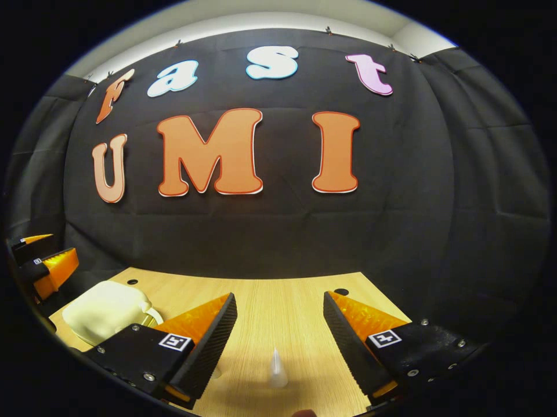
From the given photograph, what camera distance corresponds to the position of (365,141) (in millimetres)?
546

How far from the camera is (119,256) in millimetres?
606

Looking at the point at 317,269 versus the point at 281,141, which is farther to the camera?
the point at 317,269

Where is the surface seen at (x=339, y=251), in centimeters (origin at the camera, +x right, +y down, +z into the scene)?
(22.8, 18.0, 64.9)

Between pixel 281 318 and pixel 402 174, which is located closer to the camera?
pixel 281 318

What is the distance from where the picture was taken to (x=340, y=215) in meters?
0.608

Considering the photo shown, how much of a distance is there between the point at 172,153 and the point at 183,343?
60.6 centimetres

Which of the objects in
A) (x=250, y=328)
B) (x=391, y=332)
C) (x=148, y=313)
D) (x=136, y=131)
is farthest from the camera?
(x=136, y=131)

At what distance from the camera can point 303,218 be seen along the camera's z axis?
0.603 m

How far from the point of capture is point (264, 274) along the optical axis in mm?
661

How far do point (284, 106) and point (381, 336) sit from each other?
0.621 meters

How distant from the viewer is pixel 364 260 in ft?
2.203

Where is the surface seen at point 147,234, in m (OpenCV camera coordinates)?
(-0.504, 0.109, 0.585)

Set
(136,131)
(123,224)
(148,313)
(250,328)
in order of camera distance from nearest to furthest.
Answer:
(148,313)
(250,328)
(136,131)
(123,224)

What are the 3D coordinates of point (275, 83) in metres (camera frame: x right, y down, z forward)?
(-0.007, -0.464, 0.480)

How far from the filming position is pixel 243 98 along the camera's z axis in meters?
0.487

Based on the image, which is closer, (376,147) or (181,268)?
(376,147)

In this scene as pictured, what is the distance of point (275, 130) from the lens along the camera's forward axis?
20.50 inches

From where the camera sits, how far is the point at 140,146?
49.0 centimetres

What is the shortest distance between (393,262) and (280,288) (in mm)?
477

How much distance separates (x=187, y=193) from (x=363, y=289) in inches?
28.23

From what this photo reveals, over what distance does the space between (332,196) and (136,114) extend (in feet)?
2.645

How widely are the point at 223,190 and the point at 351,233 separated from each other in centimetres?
46.9
